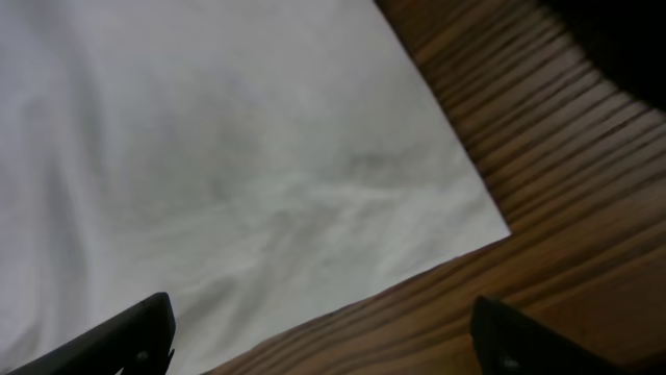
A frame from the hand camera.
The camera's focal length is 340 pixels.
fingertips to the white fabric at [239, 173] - 76 mm
